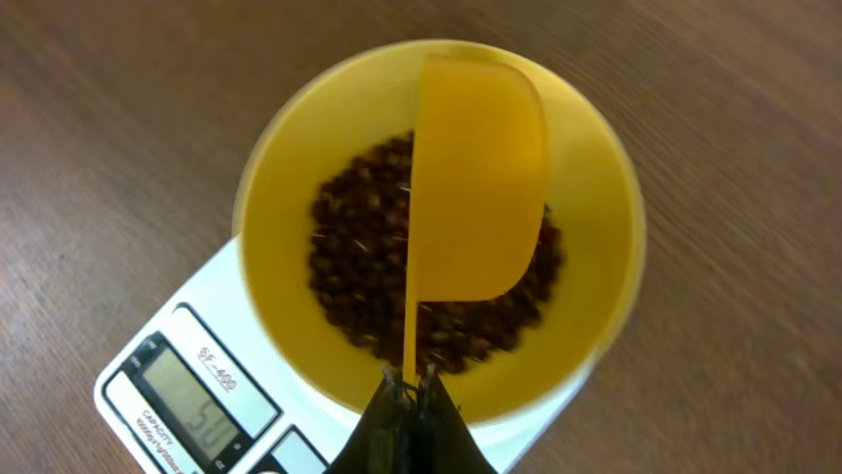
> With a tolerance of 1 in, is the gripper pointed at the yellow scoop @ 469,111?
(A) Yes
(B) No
B
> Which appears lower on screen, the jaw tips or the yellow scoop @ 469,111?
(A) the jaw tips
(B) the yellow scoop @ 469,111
A
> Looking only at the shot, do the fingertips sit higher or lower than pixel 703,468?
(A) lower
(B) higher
B
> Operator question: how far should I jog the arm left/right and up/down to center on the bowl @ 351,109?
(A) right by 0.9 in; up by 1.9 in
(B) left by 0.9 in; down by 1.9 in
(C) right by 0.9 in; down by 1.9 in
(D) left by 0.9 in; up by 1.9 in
D
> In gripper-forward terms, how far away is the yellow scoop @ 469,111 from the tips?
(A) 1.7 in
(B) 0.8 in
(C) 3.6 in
A
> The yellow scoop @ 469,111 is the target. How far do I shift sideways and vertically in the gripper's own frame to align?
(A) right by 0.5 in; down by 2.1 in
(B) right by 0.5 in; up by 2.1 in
B
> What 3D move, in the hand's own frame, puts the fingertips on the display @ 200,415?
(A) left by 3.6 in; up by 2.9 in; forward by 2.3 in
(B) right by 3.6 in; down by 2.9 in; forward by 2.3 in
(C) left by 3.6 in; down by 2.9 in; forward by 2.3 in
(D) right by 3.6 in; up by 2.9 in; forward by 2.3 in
C
